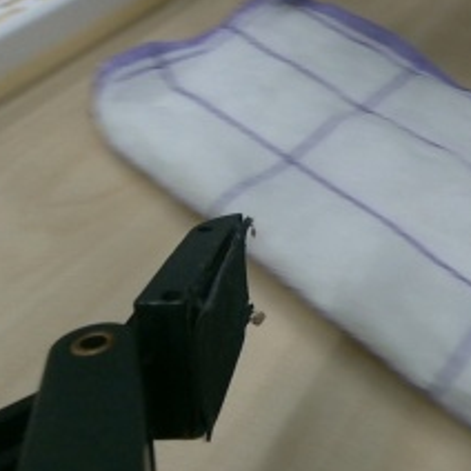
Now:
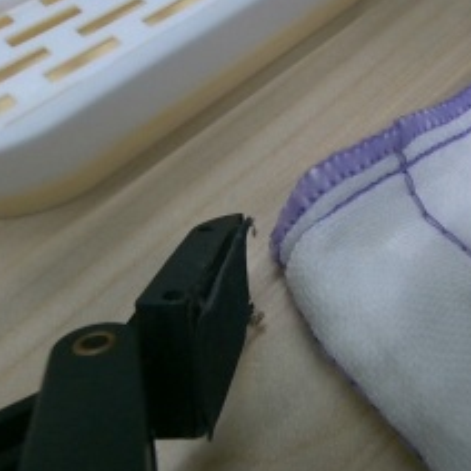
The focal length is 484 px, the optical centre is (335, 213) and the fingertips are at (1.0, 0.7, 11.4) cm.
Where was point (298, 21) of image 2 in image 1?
[121, 6]
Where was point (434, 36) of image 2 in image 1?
[211, 13]
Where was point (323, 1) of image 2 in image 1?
out of view
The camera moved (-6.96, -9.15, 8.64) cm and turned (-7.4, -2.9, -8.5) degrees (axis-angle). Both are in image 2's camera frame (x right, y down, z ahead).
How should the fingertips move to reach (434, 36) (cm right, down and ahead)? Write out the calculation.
Match in image 1: (211, 13)
Lens distortion: small
Without the rotation = (211, 13) rotated by (7.4, 2.9, 8.5) degrees = (267, -78)
Parallax in x = 267 - 434 = -167 px
Pixels from centre = 267 - 335 = -68 px
Depth = (focal length × move right - pixels from centre × move ahead) / parallax = (484 × (-6.96) - (-68) × 8.64) / (-167) = (-3368.64 - (-587.52)) / (-167) = -2781.12 / (-167) = 16.7 cm
Right of the camera = (x - centre x) × depth / focal length = (434 - 335) × 16.7 / 484 = 3.4 cm
Down from the camera = (y - centre y) × depth / focal length = (36 - 213) × 16.7 / 484 = -6.1 cm
From the fingertips = (right, down, depth) - fingertips = (3.4, -6.1, 16.7) - (1.0, 0.7, 11.4) = (2.4, -6.8, 5.3) cm
Would the fingertips close on that exact spot? no
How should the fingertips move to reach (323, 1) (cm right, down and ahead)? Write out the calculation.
Match in image 1: out of view, so can't triangulate
Estimated depth ≈ 15.2 cm
Right of the camera = (x - centre x) × depth / focal length = (323 - 335) × 15.2 / 484 = -0.4 cm
Down from the camera = (y - centre y) × depth / focal length = (1 - 213) × 15.2 / 484 = -6.7 cm
From the fingertips = (right, down, depth) - fingertips = (-0.4, -6.7, 15.2) - (1.0, 0.7, 11.4) = (-1.4, -7.4, 3.8) cm
Would the fingertips close on that exact spot? no
